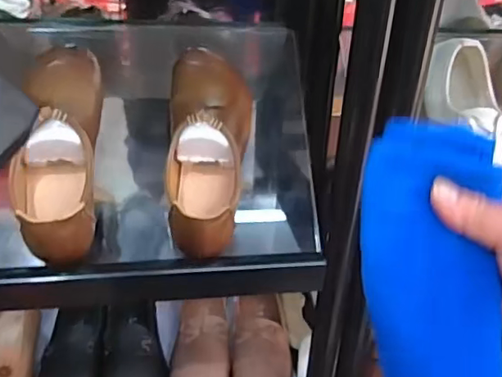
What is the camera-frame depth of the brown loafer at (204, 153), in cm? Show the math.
Opposite edges: (213, 51), (200, 257)
Actual size across the view ~ 21.7 cm
Apparent size = sqrt((213 - 200)**2 + (257 - 51)**2) = 206 px
Focal length ~ 540 px
Distance from the camera = focal length * actual size / apparent size = 540 * 21.7 / 206 = 56.9 cm
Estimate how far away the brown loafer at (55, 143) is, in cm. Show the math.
Opposite edges: (61, 46), (48, 263)
Actual size across the view ~ 21.9 cm
Apparent size = sqrt((61 - 48)**2 + (263 - 46)**2) = 217 px
Distance from the camera = focal length * actual size / apparent size = 540 * 21.9 / 217 = 54.5 cm
